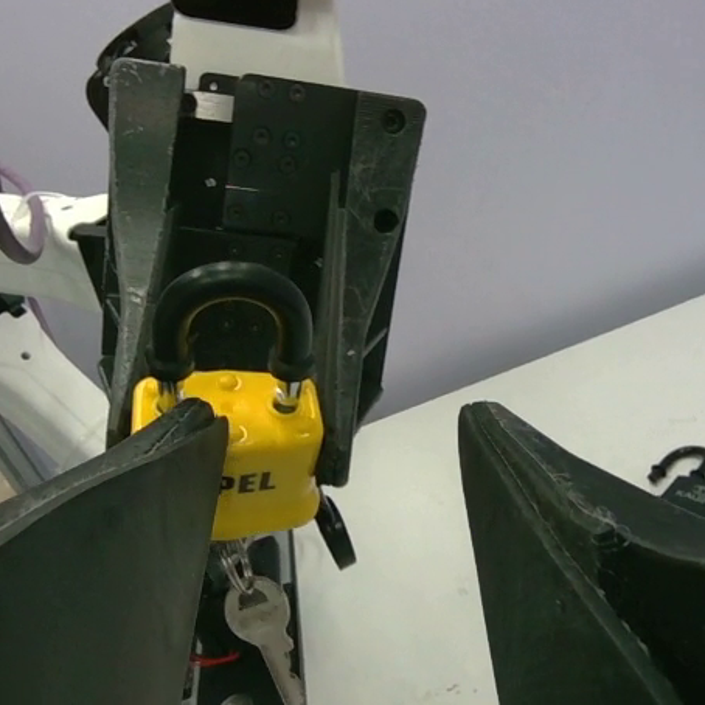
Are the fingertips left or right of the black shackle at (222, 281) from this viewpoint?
right
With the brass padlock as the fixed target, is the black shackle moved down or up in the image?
down
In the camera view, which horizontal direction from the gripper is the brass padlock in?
left
